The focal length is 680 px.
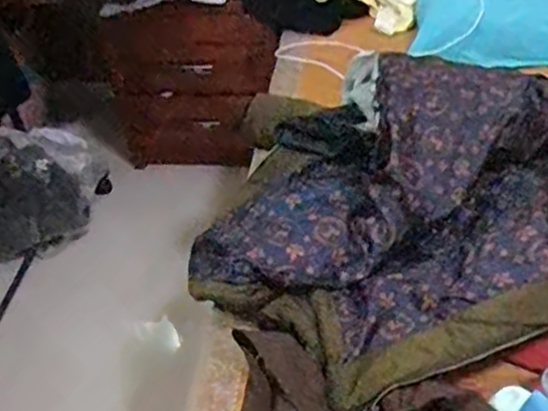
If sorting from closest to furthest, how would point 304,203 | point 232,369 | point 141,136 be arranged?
point 232,369, point 304,203, point 141,136

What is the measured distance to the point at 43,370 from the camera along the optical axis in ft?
6.103

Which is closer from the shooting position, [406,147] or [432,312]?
[432,312]

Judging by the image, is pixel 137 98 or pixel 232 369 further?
pixel 137 98

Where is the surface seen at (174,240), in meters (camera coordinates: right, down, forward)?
(-0.282, 0.102, 1.942)

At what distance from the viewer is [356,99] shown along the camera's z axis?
3.457 feet

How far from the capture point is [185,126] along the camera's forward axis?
1.876m

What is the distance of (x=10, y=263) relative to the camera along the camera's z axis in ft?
5.441

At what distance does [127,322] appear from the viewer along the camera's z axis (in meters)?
2.002

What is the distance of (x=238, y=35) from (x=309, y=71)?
491mm

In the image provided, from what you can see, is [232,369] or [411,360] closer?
[411,360]

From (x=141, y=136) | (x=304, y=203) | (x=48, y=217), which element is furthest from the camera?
(x=141, y=136)

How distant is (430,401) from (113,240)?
124.7 cm

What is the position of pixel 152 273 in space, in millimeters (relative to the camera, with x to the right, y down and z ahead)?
(-347, 198, 1952)

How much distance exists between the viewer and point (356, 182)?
956 mm

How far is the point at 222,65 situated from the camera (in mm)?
1824

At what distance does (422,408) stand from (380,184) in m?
0.306

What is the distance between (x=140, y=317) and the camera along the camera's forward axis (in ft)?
6.591

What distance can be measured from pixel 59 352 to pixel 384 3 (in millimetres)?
1245

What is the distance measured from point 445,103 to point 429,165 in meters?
0.093

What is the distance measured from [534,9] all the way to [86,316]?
136.4cm

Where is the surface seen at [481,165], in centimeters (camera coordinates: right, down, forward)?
(26.3, -5.0, 86.8)

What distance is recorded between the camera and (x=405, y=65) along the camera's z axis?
0.998 metres
